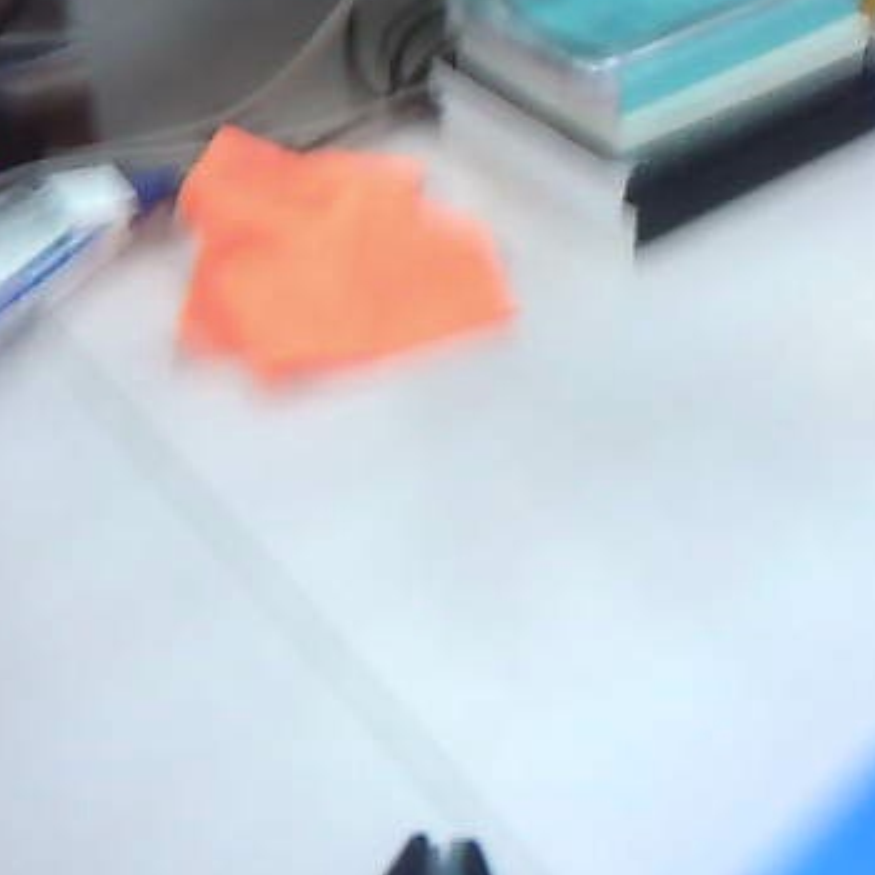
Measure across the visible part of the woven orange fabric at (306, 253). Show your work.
True span ≈ 17.8 cm
Edge pixels: (201, 253), (493, 253)
Apparent span = 493 - 201 = 292 px
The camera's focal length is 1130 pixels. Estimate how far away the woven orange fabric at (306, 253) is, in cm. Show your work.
Depth = focal length · true span / apparent span = 1130 · 17.8 / 292 = 68.9 cm
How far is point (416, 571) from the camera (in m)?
0.545
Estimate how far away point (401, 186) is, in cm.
75.0
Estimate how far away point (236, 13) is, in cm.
77.0
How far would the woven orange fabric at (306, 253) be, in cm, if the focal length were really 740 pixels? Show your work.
Depth = focal length · true span / apparent span = 740 · 17.8 / 292 = 45.1 cm
